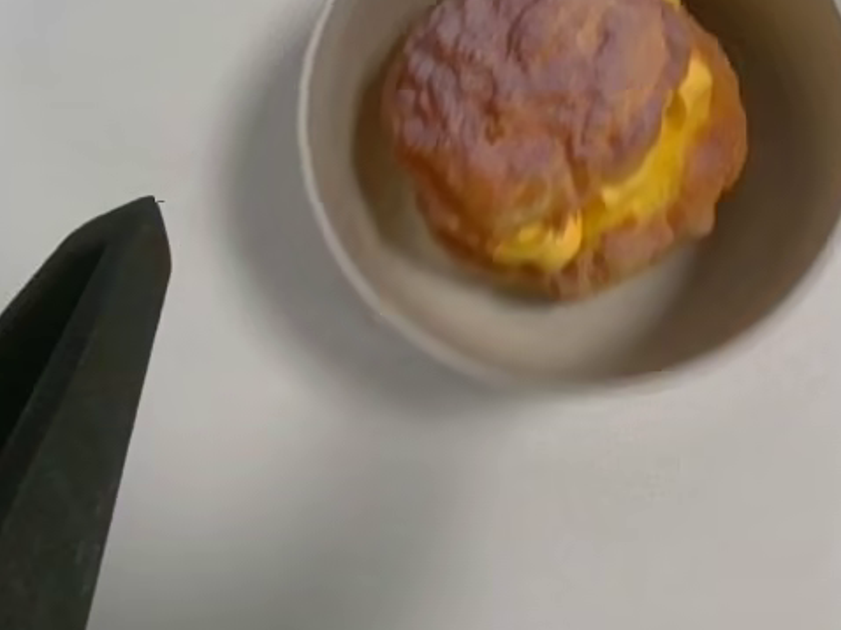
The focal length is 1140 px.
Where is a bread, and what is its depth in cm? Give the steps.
Pixel: (567, 129)
Edge pixels: (414, 188), (713, 38)
Apparent size = sqrt((713 - 414)^2 + (188 - 38)^2) = 335 px
Actual size: about 8.0 cm
Distance = focal length * actual size / apparent size = 1140 * 8.0 / 335 = 27.2 cm
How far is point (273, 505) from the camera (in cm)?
30.3
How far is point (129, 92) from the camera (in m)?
0.33
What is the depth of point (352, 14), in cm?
28.0
